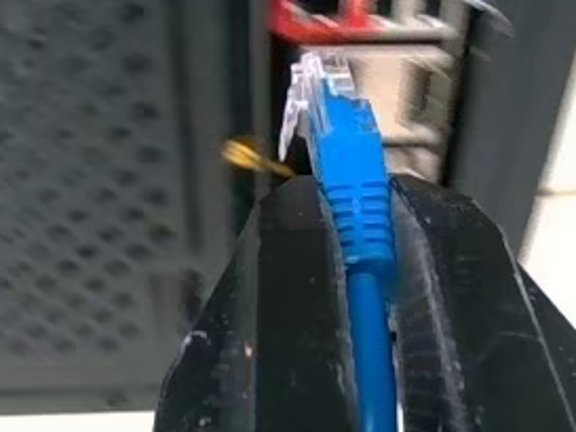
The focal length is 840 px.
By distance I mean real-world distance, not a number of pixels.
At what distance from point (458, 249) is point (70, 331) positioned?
0.477 feet

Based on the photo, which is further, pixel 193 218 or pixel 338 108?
pixel 193 218

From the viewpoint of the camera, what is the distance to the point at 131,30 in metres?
0.143

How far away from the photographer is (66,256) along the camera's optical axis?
7.15 inches

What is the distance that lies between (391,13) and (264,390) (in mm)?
103

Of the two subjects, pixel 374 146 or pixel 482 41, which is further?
pixel 482 41

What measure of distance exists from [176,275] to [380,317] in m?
0.114

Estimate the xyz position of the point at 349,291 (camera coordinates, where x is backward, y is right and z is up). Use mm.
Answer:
(-85, 6, -7)

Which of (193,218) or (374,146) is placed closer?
(374,146)

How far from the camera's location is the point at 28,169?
16.3cm

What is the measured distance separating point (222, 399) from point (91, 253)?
123 millimetres

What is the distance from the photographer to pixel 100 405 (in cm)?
22.3

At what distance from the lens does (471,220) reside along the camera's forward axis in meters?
0.077

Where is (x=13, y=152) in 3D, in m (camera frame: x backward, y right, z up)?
(-0.160, -0.053, 0.012)

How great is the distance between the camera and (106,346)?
20.5cm

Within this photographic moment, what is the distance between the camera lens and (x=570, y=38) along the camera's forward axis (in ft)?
0.524

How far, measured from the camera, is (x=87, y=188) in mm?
168

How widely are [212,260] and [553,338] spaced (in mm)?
128

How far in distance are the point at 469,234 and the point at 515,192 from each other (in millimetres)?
119

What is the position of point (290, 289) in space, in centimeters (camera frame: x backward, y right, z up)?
(-7.2, 0.0, -0.6)

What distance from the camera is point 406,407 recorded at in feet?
0.247
